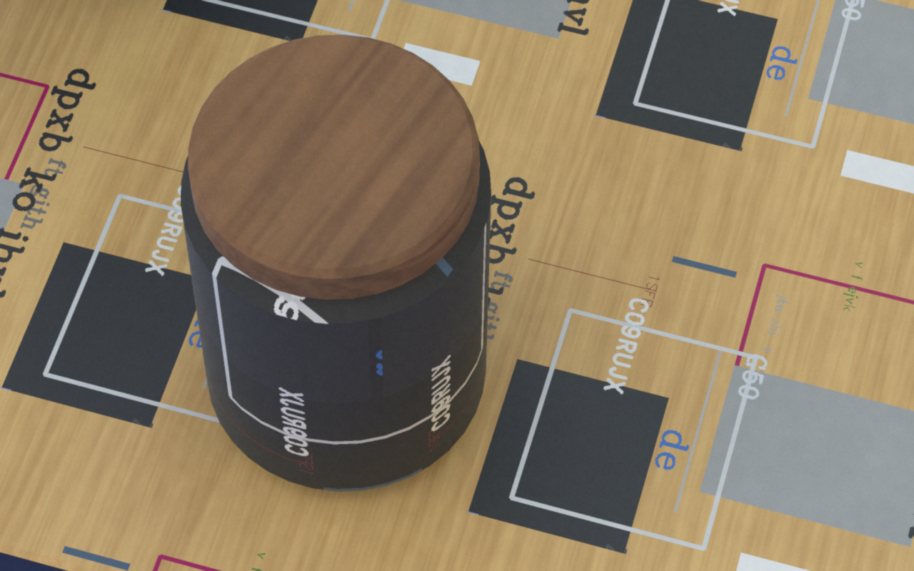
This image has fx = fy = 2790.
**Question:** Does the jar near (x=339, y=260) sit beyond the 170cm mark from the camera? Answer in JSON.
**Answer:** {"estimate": false}

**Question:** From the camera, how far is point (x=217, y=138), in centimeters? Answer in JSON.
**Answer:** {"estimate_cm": 76.5}

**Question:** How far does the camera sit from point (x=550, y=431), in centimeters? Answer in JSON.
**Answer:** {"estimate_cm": 86.4}

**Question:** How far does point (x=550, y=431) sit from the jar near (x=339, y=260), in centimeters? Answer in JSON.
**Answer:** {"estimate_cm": 14.3}

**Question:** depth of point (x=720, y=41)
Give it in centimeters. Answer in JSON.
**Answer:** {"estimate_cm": 94.0}

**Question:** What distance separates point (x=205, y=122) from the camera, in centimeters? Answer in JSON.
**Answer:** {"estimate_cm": 76.7}

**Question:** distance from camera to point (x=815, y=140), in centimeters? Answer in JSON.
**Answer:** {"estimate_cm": 92.0}

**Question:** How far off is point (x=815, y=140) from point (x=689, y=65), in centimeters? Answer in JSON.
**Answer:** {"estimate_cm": 5.0}

